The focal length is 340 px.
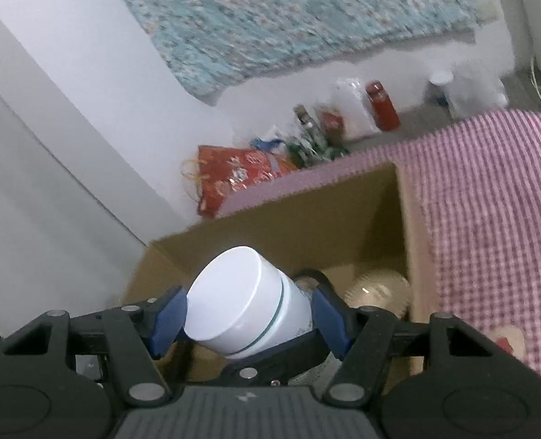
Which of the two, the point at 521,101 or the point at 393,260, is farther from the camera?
the point at 521,101

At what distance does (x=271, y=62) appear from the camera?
4.243ft

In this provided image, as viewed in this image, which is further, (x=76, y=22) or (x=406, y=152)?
(x=76, y=22)

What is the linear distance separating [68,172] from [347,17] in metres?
1.238

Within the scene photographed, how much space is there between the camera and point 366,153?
473 mm

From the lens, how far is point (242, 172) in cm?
115.3

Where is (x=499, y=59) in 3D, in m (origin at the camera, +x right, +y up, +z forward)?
(0.943, 0.638, 1.026)

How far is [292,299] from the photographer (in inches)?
4.88

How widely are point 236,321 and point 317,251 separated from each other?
0.247 m

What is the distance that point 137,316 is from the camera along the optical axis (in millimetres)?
92

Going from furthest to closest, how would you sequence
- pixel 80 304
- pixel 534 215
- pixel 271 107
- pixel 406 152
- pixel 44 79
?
pixel 271 107 > pixel 80 304 > pixel 44 79 > pixel 406 152 > pixel 534 215

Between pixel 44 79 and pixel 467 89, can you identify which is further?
pixel 467 89

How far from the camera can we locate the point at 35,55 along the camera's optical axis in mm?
775

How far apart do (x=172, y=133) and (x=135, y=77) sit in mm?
273

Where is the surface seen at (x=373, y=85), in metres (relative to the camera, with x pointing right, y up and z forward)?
(0.410, 0.520, 1.213)

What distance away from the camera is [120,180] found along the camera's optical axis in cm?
111.7

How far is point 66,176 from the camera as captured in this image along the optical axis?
3.788 feet

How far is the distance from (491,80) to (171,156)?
126.9 cm

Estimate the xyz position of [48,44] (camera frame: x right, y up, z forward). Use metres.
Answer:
(-0.712, 0.573, 0.818)

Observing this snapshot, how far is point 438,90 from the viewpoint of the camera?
46.76 inches

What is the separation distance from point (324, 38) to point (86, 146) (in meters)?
0.971

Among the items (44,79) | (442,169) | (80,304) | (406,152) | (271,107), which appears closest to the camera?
(442,169)

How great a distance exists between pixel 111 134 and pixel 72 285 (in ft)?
1.983
